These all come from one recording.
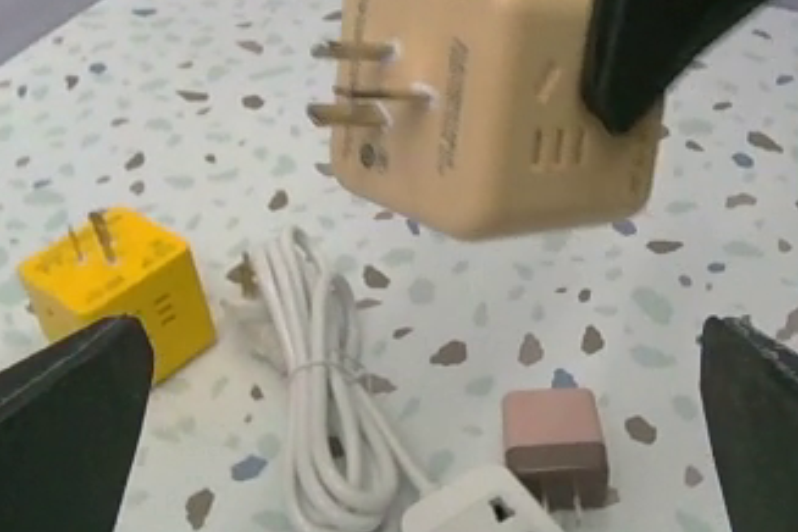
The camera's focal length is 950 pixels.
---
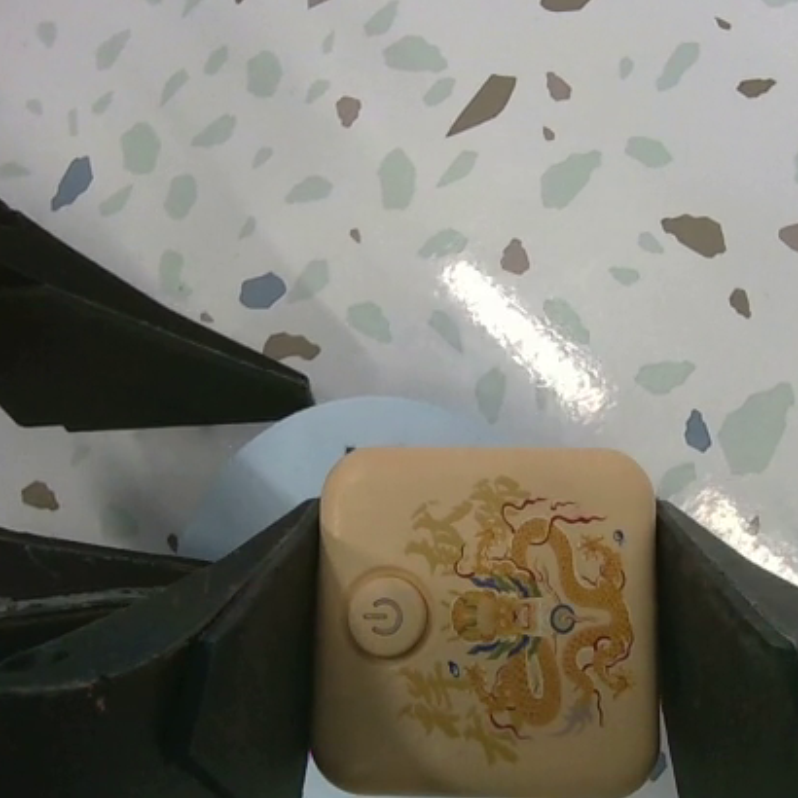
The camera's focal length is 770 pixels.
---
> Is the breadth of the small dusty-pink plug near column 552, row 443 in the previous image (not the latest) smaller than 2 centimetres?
Nope.
